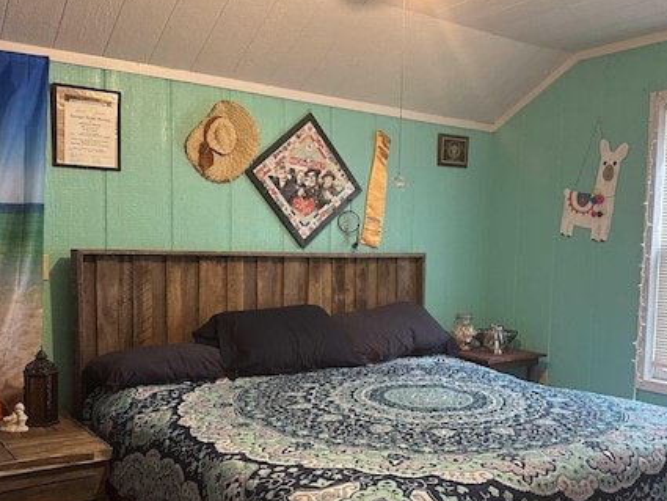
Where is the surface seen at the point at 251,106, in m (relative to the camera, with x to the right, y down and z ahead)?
(-0.41, -0.74, 3.66)

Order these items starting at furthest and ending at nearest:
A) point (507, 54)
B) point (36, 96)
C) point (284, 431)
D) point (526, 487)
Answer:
point (507, 54) → point (36, 96) → point (284, 431) → point (526, 487)

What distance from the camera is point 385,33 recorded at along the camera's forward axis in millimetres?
3586

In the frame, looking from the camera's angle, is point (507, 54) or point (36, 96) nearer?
point (36, 96)

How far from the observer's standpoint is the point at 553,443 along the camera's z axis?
2.11 meters

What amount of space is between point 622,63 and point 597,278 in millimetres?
1173

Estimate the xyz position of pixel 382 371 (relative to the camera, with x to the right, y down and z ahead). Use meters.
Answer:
(0.23, 0.58, 3.29)

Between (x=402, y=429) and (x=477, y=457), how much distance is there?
0.37 meters

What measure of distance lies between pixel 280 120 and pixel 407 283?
1215 mm

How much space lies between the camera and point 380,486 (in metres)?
1.74

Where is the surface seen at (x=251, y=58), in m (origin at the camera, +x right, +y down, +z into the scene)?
(-0.39, -0.93, 3.49)

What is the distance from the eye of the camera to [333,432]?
2.25 meters

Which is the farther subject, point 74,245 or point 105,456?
point 74,245

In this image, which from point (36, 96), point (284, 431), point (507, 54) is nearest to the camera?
point (284, 431)

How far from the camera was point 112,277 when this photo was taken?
326cm

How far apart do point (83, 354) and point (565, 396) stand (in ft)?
6.89

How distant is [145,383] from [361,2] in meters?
1.97

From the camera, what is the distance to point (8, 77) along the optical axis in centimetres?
304

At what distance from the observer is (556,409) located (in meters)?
2.55

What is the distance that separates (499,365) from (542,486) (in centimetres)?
210

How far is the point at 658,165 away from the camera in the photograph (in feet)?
11.5

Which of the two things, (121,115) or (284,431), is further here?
(121,115)

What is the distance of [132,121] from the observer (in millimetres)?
3360
